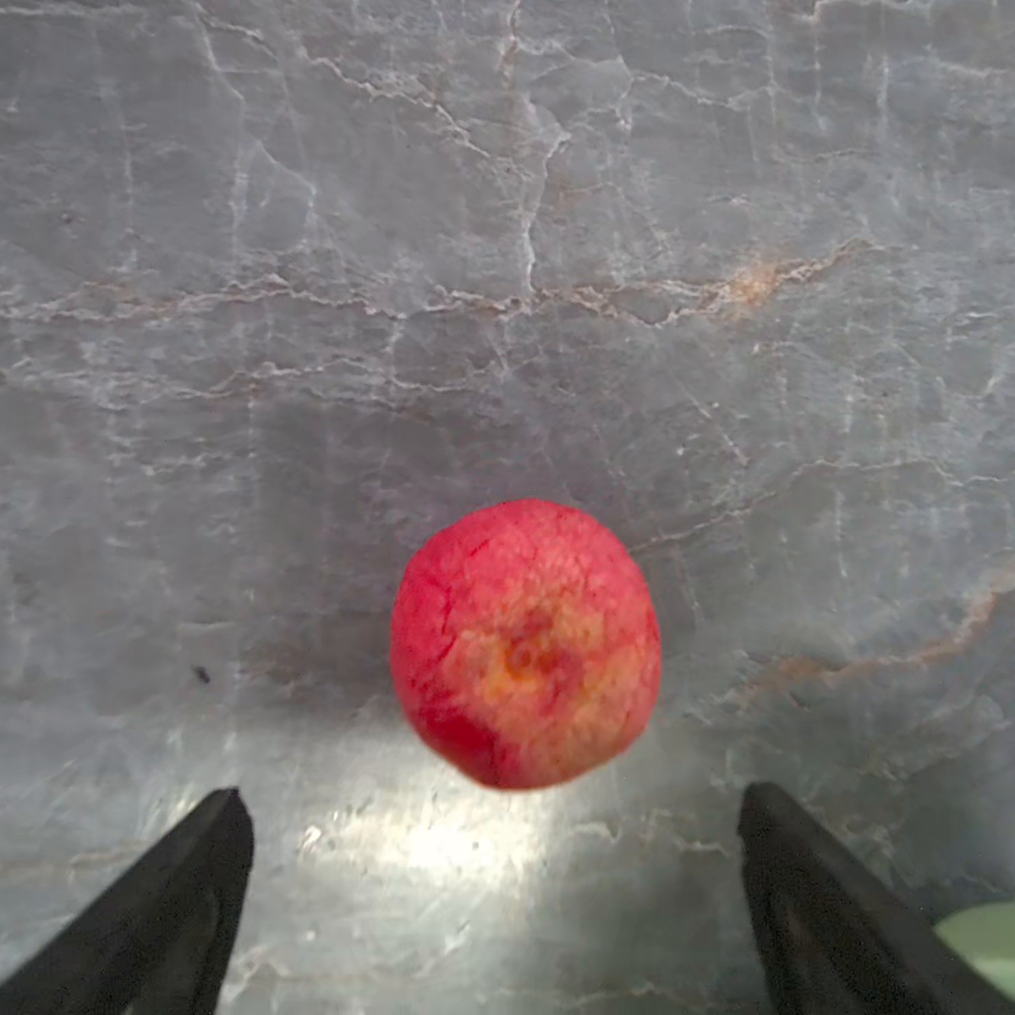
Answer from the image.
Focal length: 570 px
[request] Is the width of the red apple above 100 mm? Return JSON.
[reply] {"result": false}
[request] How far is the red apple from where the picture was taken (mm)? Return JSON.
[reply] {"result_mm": 98}
